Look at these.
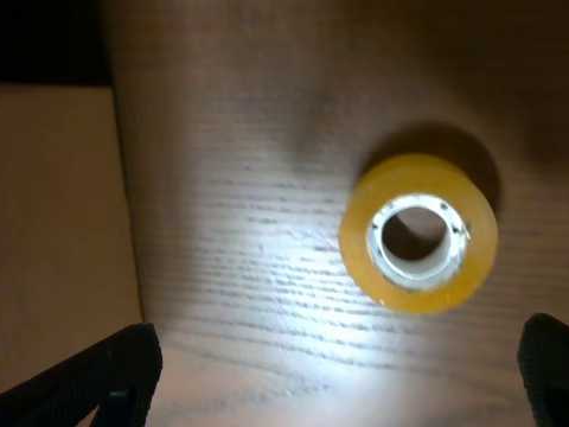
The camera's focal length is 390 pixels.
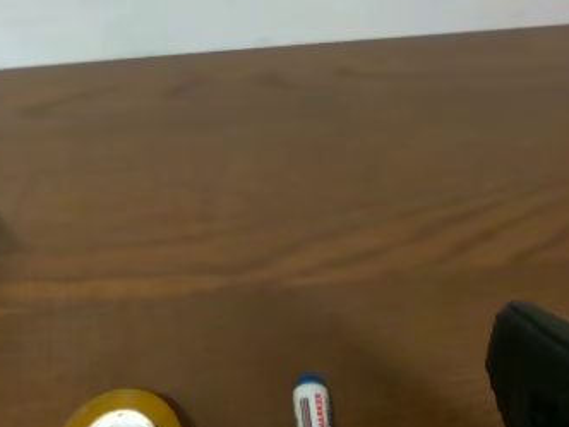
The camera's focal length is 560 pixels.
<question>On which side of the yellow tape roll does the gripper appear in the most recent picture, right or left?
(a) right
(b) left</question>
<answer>(a) right</answer>
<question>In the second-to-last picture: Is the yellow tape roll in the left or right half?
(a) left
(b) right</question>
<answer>(b) right</answer>
